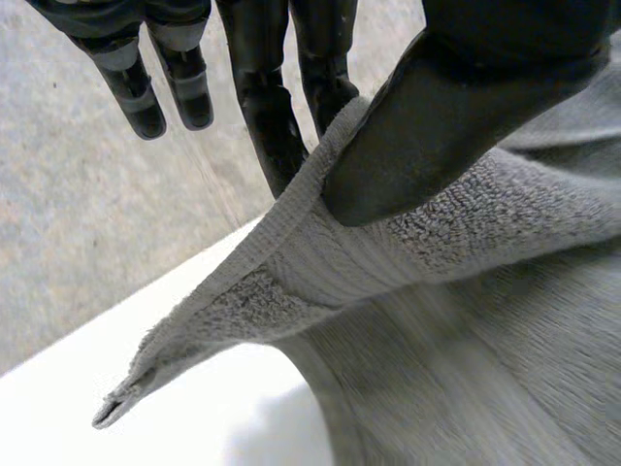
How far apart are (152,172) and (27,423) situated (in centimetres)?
37.3

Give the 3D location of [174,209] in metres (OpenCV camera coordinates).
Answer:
(-0.229, -0.045, 0.634)

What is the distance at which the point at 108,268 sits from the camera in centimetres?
59.0

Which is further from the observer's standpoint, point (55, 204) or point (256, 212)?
point (256, 212)

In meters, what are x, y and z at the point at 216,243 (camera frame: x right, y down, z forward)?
(-0.168, 0.012, 0.675)

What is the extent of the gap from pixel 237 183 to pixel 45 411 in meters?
0.432

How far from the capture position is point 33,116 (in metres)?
0.520

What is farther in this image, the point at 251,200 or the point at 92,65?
the point at 251,200

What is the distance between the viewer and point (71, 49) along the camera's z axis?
21.05 inches

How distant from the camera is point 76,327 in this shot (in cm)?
57.5

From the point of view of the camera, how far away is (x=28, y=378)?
482 millimetres

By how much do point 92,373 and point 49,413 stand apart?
0.052 metres

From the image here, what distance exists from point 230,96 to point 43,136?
0.950ft

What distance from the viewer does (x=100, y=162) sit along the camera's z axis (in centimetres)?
56.9

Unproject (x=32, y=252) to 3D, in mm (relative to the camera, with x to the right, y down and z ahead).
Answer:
(-396, 24, 536)

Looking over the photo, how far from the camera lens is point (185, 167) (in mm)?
636

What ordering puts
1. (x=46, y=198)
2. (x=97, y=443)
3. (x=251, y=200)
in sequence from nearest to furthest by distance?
(x=97, y=443) → (x=46, y=198) → (x=251, y=200)

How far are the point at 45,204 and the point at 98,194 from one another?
69 millimetres

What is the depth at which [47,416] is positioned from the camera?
0.372 metres

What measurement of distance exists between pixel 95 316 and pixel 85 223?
0.473 ft

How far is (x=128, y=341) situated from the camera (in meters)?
0.455

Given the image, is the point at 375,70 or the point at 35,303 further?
the point at 375,70

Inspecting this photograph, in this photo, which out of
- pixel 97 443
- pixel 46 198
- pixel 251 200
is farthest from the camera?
pixel 251 200
